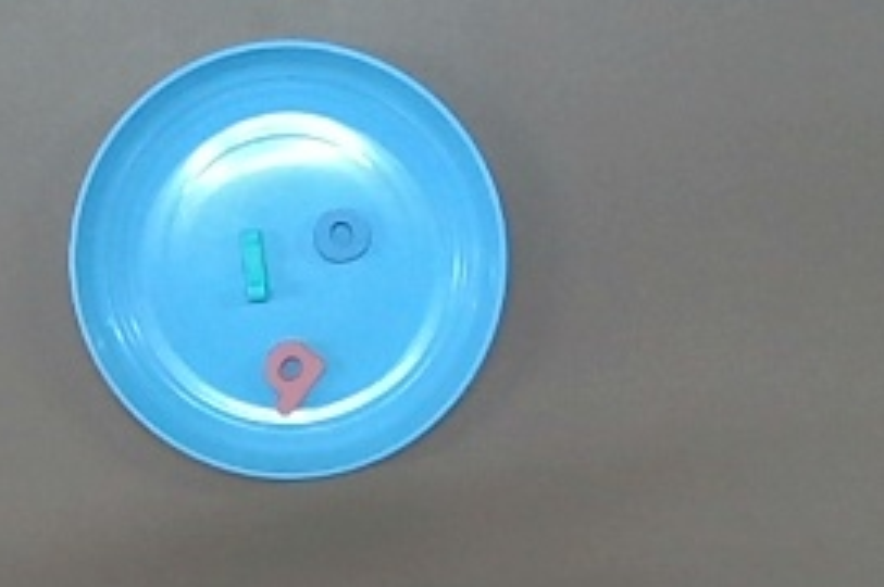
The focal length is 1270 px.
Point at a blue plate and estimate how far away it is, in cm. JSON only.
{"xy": [288, 255], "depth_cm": 58.7}
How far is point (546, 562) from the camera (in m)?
0.609
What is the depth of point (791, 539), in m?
0.608
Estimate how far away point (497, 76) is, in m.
0.583
